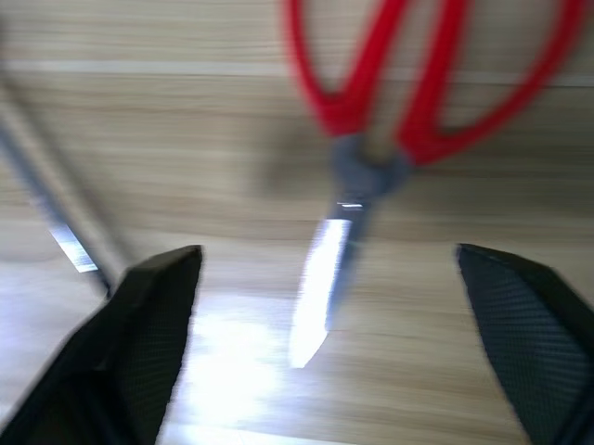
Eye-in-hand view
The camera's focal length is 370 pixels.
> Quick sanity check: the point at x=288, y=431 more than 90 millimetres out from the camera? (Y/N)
Y
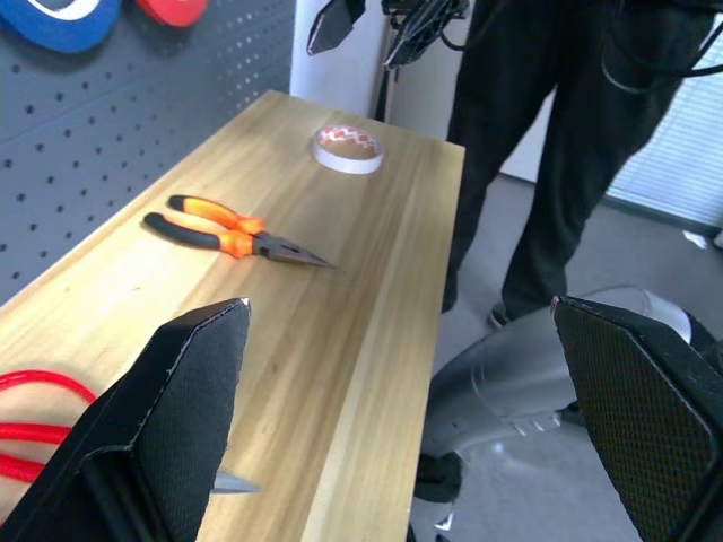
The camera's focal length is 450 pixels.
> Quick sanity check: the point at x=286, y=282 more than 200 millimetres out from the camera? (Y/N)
Y
